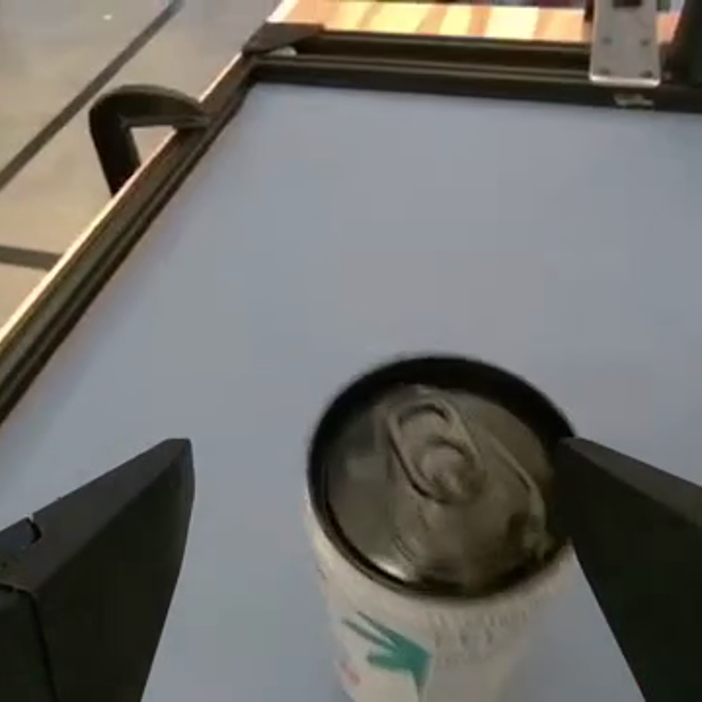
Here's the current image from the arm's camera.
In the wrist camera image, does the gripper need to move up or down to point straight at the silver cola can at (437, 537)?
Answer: down
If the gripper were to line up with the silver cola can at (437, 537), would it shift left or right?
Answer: right
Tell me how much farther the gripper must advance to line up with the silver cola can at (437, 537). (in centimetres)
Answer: approximately 0.6 cm
